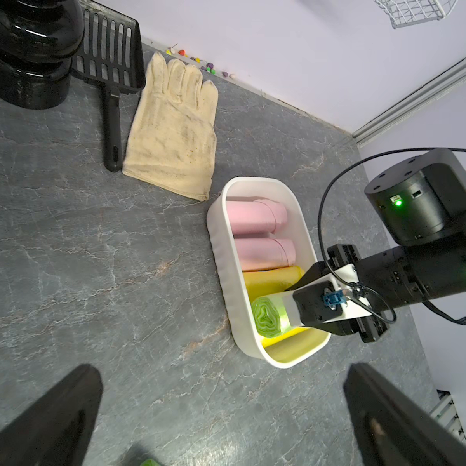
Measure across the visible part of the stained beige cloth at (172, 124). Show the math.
True span ≈ 13.6 cm
Endpoints: (135, 115), (215, 136)
Span in pixels = sqrt((215 - 135)^2 + (136 - 115)^2) = 83 px
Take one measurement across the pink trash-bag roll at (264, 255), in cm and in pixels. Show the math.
True span ≈ 4.5 cm
Endpoints: (264, 238), (265, 269)
Span in pixels = sqrt((265 - 264)^2 + (269 - 238)^2) = 31 px
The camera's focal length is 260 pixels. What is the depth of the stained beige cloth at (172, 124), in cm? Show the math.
Depth = focal length * true span / span in pixels = 260 * 13.6 / 83 = 42.6 cm
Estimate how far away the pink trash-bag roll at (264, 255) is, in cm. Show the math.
Depth = focal length * true span / span in pixels = 260 * 4.5 / 31 = 37.7 cm
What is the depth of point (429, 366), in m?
0.681
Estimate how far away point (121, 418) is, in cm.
26.7
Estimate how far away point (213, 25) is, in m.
0.470
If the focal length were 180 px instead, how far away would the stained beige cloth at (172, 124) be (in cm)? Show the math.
Depth = focal length * true span / span in pixels = 180 * 13.6 / 83 = 29.5 cm
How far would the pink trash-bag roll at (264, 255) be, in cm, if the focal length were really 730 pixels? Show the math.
Depth = focal length * true span / span in pixels = 730 * 4.5 / 31 = 106.0 cm
